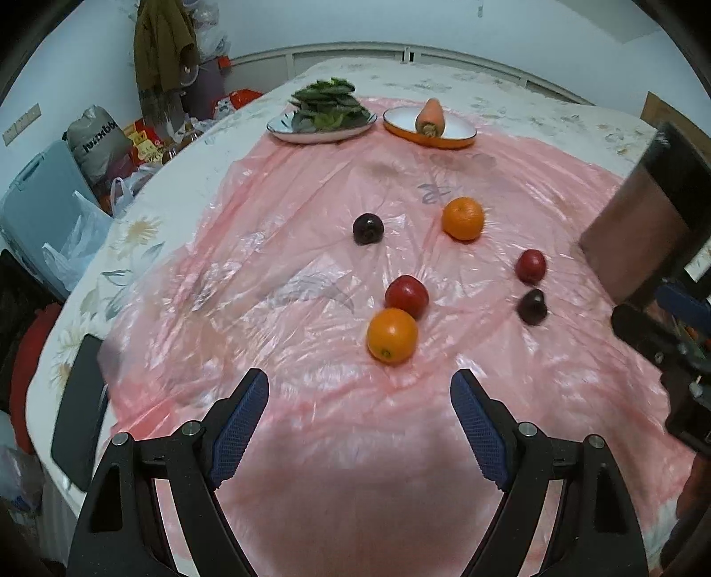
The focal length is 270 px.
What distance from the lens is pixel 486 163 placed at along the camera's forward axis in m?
0.35

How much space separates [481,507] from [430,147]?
44.3 cm

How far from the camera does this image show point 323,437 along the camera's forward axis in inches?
5.97

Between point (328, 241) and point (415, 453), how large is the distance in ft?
0.61

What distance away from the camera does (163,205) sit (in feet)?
1.00

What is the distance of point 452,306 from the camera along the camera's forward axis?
0.21m

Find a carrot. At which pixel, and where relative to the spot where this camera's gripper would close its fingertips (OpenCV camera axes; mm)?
(430, 127), offset (113, -300, 219)

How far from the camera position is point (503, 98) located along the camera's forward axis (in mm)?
654

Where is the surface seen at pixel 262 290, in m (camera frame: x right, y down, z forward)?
(-0.077, -0.007, 0.212)

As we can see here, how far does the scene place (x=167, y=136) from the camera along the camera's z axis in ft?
3.83

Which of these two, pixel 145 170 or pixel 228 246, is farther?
pixel 145 170

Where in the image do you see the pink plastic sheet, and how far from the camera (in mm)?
(276,249), 234 mm

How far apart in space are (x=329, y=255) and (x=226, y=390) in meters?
0.14

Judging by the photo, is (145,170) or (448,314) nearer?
(448,314)

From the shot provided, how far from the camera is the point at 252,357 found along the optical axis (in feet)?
0.60

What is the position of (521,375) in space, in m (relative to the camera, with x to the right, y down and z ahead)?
(0.121, 0.056, 0.169)

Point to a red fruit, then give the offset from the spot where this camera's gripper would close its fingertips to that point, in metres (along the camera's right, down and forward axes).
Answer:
(407,296), offset (0.037, -0.036, 0.069)

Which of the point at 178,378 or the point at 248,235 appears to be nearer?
the point at 178,378

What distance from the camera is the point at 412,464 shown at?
0.14 meters

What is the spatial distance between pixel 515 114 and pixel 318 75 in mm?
681

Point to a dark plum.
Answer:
(368, 229)
